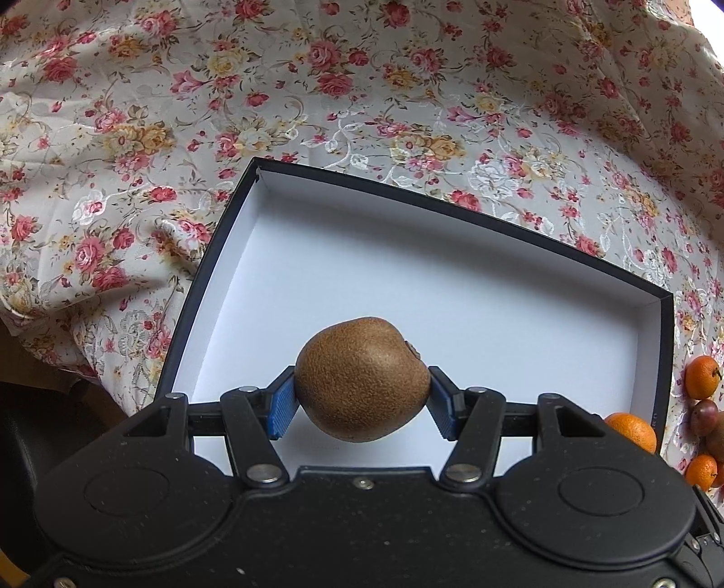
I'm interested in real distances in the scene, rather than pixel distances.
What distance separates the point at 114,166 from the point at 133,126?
0.117 feet

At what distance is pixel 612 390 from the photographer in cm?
19.4

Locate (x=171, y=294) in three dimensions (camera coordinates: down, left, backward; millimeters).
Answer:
(0, 134, -207)

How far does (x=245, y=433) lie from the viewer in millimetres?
73

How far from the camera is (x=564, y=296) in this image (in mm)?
212

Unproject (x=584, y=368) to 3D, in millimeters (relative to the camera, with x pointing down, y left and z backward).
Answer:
(52, -155, -198)

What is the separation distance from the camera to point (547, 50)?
0.747 feet

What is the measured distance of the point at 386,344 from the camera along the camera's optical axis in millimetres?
119

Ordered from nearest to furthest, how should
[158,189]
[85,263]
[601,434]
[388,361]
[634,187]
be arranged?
[601,434] → [388,361] → [85,263] → [158,189] → [634,187]

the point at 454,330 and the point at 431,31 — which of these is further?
the point at 431,31

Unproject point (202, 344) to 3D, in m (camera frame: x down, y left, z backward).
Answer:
(0.031, 0.101, -0.190)

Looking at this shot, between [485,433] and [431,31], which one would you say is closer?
[485,433]

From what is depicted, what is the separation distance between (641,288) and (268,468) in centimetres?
25.3

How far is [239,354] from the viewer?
0.647 feet

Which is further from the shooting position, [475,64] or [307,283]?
[475,64]

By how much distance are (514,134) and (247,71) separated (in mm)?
240

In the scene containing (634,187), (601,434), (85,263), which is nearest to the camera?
(601,434)

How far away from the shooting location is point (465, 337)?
0.204 m

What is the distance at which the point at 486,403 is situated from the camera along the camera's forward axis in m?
0.090

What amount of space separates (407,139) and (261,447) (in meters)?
0.252

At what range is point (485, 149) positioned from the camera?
0.255m

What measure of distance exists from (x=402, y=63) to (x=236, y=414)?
297 mm

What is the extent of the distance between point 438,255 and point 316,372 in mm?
130
